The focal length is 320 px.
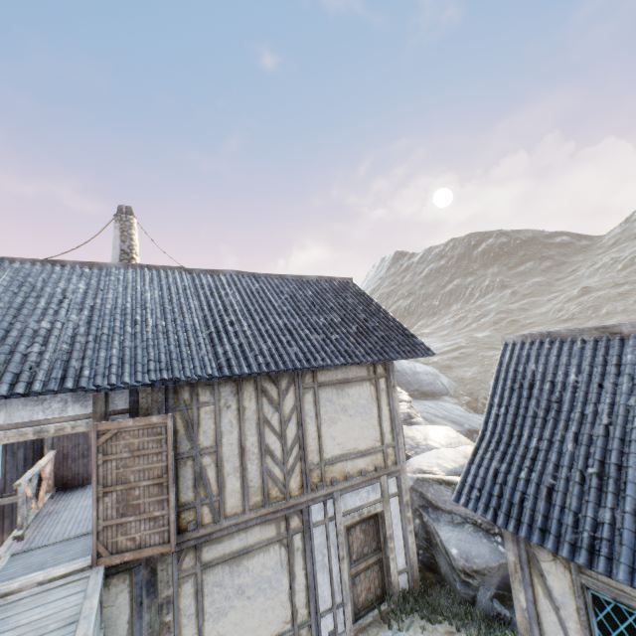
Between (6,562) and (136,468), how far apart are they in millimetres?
3055

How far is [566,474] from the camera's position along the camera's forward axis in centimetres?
492

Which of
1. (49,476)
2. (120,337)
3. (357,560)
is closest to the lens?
(120,337)

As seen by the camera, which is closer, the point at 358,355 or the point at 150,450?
the point at 150,450

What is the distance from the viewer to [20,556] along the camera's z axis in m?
5.79

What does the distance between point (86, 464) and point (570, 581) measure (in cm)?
1153

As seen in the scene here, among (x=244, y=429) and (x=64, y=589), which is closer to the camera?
(x=64, y=589)

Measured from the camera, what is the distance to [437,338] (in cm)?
6688

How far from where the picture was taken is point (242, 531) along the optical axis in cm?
622

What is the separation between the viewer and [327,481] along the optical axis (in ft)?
23.7

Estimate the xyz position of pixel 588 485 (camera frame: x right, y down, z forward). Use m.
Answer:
(3.98, 2.46, 4.67)

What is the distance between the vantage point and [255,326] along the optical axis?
7648 millimetres

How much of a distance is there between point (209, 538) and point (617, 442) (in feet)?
22.7

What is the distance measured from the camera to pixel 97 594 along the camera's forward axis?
4.34 metres

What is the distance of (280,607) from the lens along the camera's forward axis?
634cm

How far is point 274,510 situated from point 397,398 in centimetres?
408

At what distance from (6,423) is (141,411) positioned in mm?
1803

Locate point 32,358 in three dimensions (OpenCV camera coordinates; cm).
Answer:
(-456, 64, 507)

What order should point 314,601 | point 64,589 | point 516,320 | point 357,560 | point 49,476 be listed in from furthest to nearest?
point 516,320
point 49,476
point 357,560
point 314,601
point 64,589

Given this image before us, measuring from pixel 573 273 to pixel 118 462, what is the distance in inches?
3599

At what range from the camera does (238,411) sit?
653 cm

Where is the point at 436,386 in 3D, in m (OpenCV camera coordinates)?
(13.61, 7.80, 36.44)
